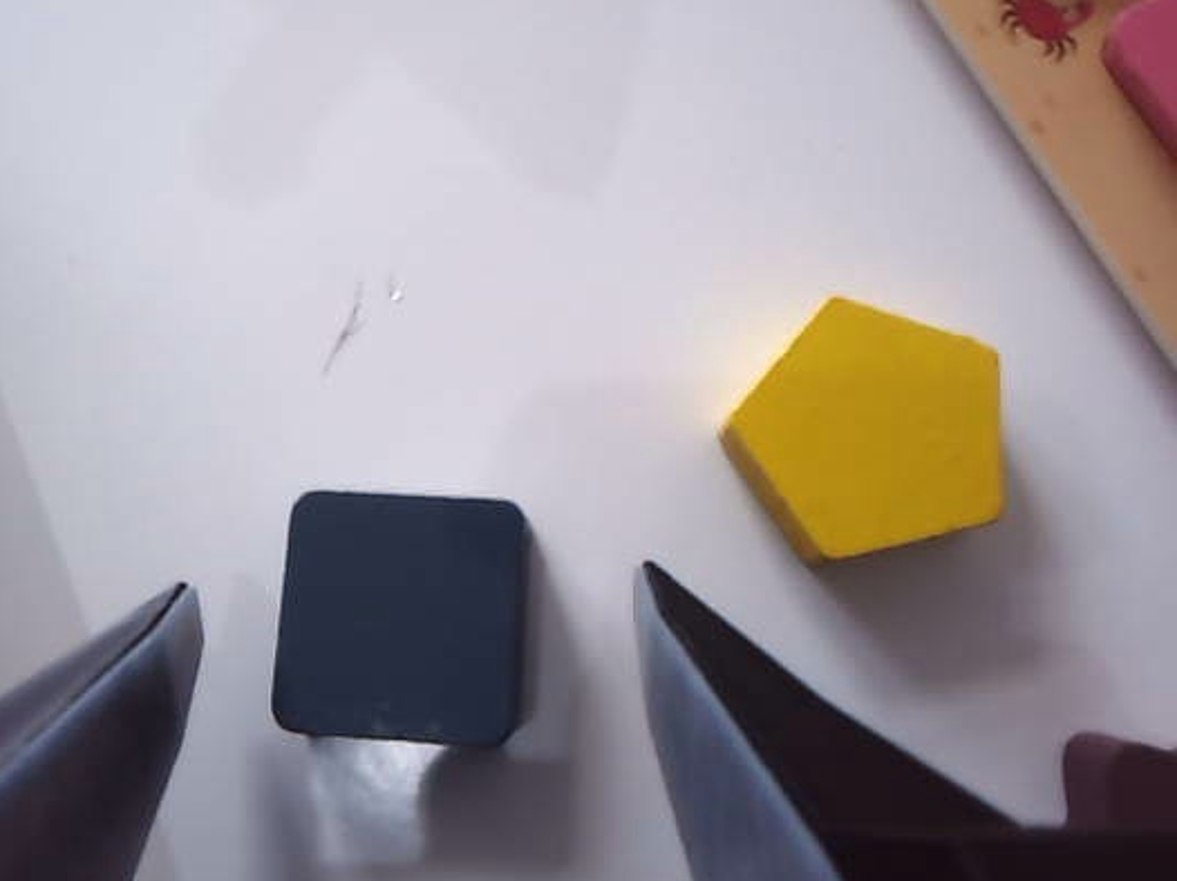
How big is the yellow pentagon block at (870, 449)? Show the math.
Physical span ≈ 3.4 cm
Endpoints: (837, 299), (892, 546)
Apparent span = √((892 − 837)² + (546 − 299)²) = 253 px
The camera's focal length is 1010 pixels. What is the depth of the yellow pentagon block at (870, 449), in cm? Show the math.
Distance = focal length × physical span ÷ apparent span = 1010 × 3.4 ÷ 253 = 13.6 cm
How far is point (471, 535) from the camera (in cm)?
14.2
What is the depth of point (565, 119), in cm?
17.0
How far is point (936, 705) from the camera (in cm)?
14.4
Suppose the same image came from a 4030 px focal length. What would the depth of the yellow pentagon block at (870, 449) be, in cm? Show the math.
Distance = focal length × physical span ÷ apparent span = 4030 × 3.4 ÷ 253 = 54.2 cm
